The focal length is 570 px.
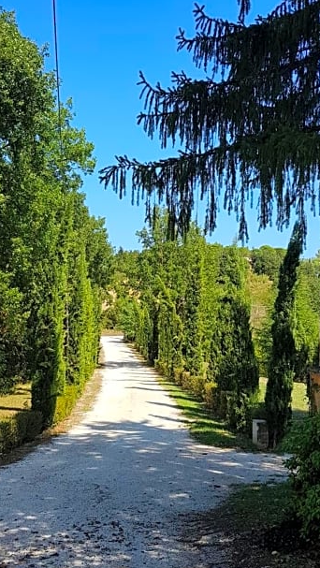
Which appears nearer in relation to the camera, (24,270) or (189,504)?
(189,504)

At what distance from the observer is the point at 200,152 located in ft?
15.8

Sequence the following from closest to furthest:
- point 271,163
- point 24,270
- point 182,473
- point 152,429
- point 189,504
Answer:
point 271,163 → point 189,504 → point 182,473 → point 152,429 → point 24,270

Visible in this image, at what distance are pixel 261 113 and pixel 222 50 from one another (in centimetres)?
76

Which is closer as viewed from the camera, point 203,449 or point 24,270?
point 203,449

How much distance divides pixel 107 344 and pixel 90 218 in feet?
81.6

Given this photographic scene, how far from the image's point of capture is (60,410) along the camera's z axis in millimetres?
15175

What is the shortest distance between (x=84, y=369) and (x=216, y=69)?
63.1ft

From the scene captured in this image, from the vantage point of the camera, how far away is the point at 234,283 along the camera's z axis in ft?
53.6

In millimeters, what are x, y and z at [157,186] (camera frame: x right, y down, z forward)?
(-21, -827, 4881)

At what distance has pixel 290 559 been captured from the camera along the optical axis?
4.70 metres

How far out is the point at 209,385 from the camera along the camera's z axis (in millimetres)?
18946

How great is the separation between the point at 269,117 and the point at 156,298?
26402 millimetres

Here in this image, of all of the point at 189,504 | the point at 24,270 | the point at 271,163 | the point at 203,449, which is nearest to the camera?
the point at 271,163

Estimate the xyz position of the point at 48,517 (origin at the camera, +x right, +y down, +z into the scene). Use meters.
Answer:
(-1.32, 2.75, 6.72)

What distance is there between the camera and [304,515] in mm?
4866

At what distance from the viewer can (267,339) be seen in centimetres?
2726

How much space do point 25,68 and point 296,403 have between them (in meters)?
13.2

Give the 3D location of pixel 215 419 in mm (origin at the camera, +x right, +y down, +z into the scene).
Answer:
(1569, 3838, 16269)

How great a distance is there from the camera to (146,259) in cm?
3572

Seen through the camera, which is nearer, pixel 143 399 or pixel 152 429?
pixel 152 429

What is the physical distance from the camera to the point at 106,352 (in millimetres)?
46632

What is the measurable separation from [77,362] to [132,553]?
53.8ft
